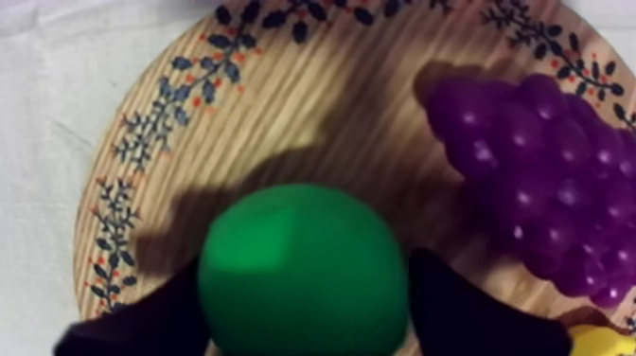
- How far away does the purple grapes seen at (539, 180) sit from the point where this was shot, in millimeters?
- about 84mm
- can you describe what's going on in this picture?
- a gripper with dark fingers is over a round wooden plate with a leafy, berry-patterned border. there's a smooth rounded object between the fingers, a bunch of grapes off to the right and a bit of something else at the bottom right corner. the plate sits on a pale cloth.
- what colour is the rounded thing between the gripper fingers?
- it's green.
- I'd like to know which is nearer the camera: the spot seen at (303, 275) or the spot at pixel (501, 288).
- the spot seen at (303, 275)
- Estimate how far the spot seen at (303, 275) lies from the round wooden board seen at (273, 103) in the physical scene. I need it in millimeters.
- about 63mm
- The round wooden board seen at (273, 103) is how far from the camera, in millimeters?
- about 123mm
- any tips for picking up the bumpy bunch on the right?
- grip it gently around the middle
